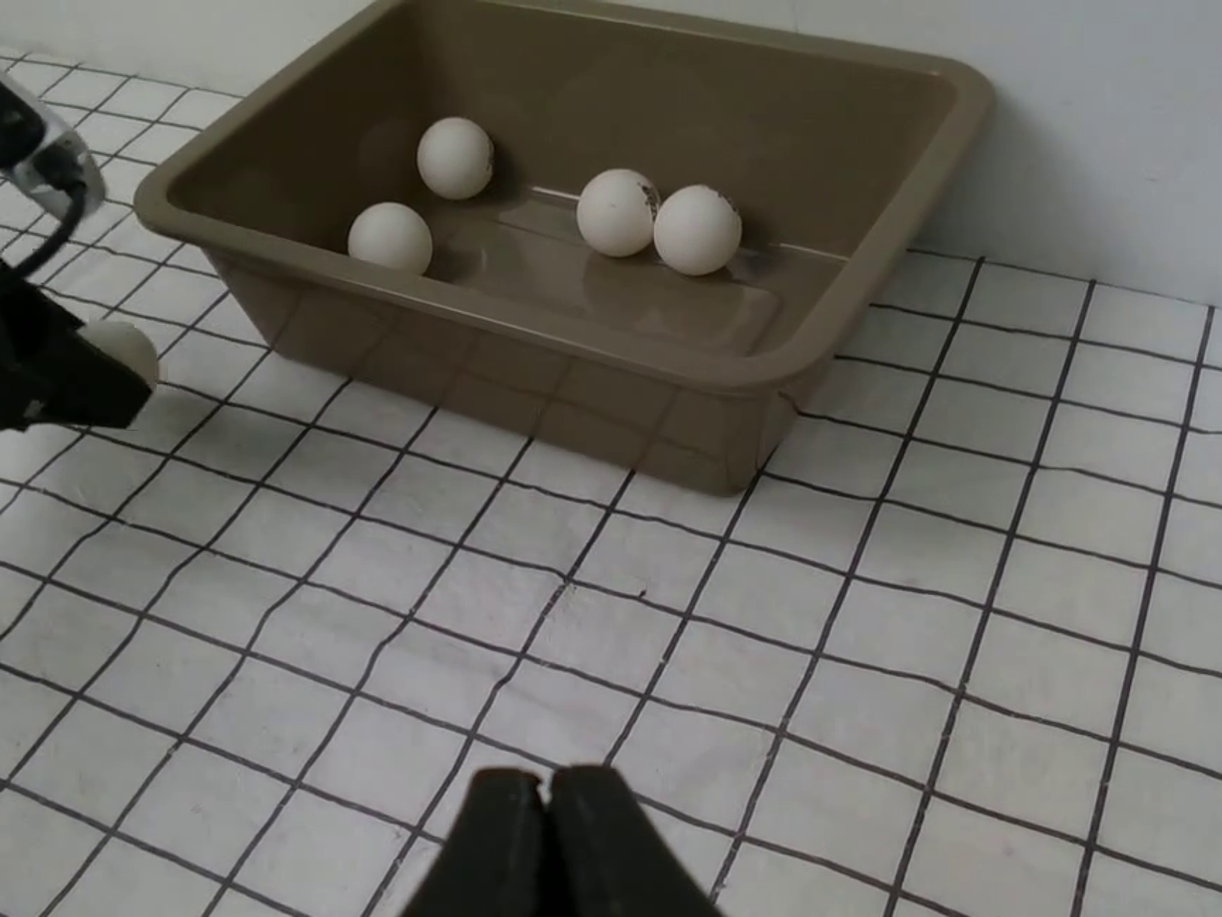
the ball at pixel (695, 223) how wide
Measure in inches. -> about 1.5 inches
